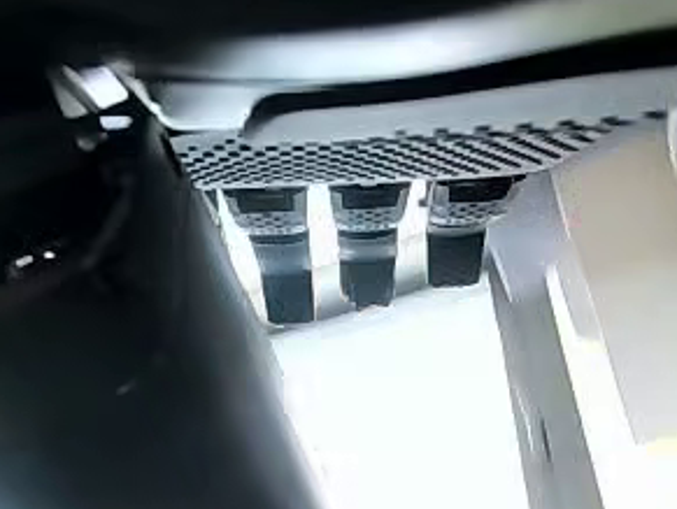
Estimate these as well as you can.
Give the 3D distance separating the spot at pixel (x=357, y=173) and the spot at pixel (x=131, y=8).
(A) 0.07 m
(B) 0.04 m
B
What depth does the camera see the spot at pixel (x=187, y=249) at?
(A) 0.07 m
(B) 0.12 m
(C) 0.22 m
A
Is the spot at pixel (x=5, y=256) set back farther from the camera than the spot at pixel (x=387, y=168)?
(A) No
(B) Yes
A
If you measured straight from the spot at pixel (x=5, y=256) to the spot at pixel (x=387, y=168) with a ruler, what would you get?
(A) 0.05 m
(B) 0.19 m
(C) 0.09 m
A
